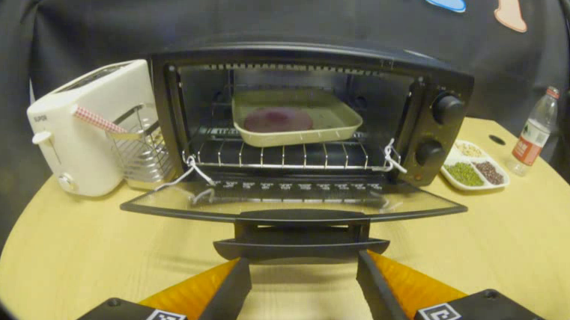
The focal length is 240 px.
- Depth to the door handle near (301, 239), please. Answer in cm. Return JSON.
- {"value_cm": 14.5}
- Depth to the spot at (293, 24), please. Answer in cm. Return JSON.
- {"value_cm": 45.0}
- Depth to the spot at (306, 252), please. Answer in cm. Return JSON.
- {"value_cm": 13.8}
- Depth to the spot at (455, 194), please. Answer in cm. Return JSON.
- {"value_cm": 30.6}
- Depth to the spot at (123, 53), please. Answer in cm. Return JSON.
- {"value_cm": 45.4}
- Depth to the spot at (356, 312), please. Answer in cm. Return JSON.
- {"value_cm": 17.1}
